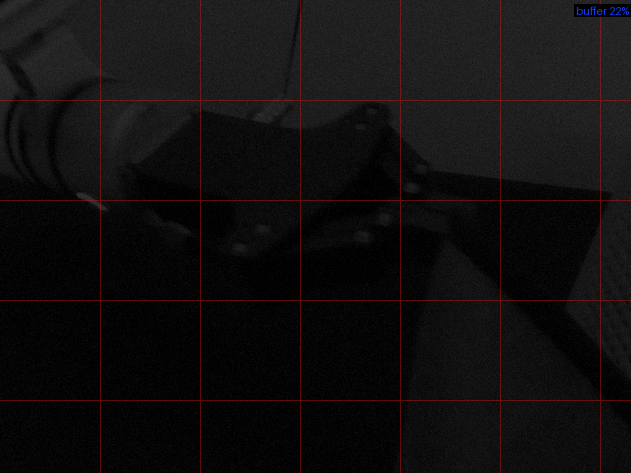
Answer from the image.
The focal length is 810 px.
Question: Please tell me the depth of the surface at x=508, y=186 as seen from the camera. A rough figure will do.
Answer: 0.72 m

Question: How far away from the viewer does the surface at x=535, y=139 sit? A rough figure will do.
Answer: 0.75 m

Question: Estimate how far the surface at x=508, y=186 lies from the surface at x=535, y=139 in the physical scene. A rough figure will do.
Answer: 0.06 m

